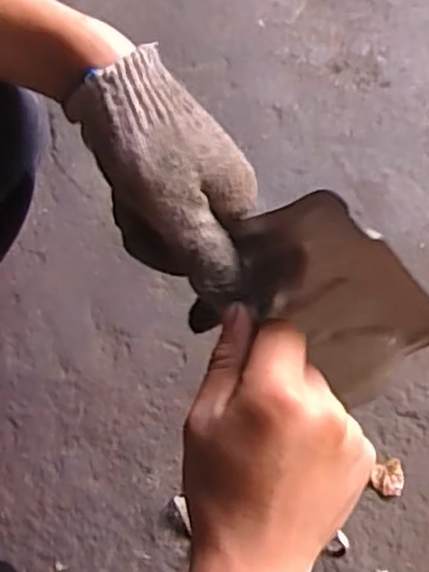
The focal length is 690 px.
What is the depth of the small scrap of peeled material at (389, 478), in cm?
80.7
